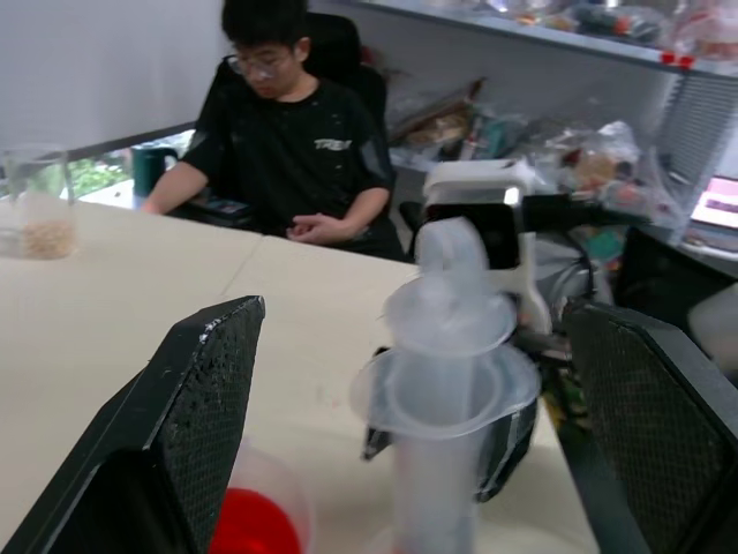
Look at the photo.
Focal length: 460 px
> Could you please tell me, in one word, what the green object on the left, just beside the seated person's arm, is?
Mug
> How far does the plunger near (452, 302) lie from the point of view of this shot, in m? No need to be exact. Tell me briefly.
Estimated at 0.14 m.
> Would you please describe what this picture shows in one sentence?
Two black gripper fingers frame a translucent syringe-like object and a container of red contents on a pale table, while a person in glasses and a black T-shirt sits on the far side near cluttered shelves.
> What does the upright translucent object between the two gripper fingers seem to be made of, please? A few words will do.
Translucent plastic
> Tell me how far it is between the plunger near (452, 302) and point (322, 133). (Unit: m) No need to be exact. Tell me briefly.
About 1.04 m, straight-line.
